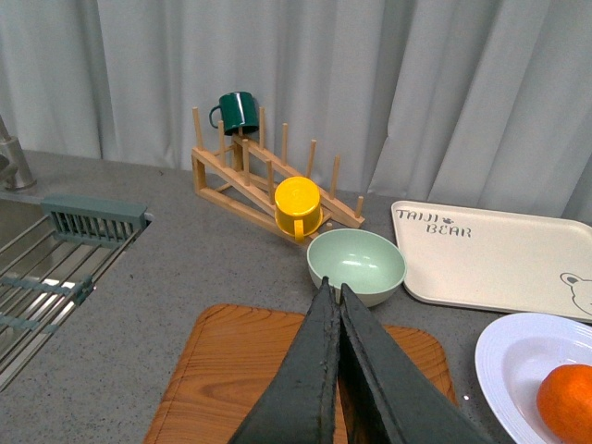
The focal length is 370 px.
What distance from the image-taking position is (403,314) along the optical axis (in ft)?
1.645

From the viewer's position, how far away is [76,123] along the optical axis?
0.799 m

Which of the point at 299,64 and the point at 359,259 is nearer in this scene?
the point at 359,259

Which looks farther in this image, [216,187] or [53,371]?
[216,187]

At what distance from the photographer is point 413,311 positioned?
0.508 m

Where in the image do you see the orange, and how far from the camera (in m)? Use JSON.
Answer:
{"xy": [568, 400], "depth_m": 0.343}

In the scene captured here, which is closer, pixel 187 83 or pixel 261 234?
pixel 261 234

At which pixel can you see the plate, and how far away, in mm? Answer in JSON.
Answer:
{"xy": [510, 362], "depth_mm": 422}

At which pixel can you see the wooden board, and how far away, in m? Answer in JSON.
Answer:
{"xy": [231, 370], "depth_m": 0.399}

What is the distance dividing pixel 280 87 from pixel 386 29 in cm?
20.8

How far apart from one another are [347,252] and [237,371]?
24.6 centimetres

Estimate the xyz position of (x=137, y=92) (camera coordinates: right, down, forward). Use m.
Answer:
(-0.319, -0.271, 0.740)

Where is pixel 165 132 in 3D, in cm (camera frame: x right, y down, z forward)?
(-28.1, -20.4, 79.2)

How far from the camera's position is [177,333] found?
1.471ft

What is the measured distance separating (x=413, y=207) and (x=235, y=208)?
1.159ft

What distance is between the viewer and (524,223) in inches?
28.49

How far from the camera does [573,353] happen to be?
1.437 feet

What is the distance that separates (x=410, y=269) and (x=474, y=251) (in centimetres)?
14.2

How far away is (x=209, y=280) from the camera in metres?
0.532

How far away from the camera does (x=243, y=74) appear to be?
692mm

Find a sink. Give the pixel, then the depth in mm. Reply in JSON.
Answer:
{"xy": [46, 277], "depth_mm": 589}
